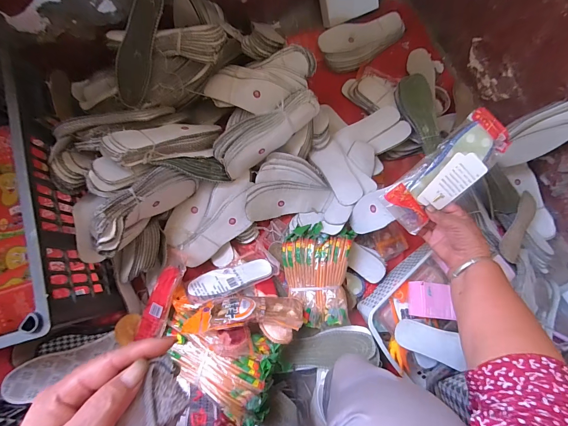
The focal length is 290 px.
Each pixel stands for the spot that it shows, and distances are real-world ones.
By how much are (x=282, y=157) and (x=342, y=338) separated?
40.1cm

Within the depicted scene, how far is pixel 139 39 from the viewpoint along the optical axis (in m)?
0.581

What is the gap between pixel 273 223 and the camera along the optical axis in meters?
0.693

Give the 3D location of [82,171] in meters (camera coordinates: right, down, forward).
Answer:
(-0.359, -0.075, 0.524)

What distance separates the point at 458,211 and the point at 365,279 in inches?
9.78

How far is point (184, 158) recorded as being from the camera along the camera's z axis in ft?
1.937

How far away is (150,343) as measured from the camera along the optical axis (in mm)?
222

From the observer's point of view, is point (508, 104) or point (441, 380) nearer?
point (441, 380)

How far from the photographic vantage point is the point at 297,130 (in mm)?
622

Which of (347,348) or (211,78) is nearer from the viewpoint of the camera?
(347,348)

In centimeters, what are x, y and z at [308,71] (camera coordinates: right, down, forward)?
(5.0, -29.3, 60.8)

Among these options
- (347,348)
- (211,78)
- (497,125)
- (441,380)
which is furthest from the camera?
(211,78)

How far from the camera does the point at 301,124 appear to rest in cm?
62.1

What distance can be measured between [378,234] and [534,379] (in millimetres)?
401

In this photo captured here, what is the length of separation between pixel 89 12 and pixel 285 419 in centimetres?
86.6

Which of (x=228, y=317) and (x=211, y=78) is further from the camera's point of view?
(x=211, y=78)

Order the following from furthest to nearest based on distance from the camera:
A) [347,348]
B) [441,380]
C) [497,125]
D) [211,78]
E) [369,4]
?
[369,4]
[211,78]
[347,348]
[441,380]
[497,125]

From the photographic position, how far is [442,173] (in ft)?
1.495

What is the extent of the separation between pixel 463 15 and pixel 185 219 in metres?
0.820

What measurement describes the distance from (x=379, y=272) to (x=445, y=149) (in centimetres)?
29.9

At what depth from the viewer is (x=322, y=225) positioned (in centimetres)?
61.5

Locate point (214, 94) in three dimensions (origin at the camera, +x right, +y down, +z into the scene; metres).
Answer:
(-0.153, -0.262, 0.652)

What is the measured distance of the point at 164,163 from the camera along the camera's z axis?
0.568 m
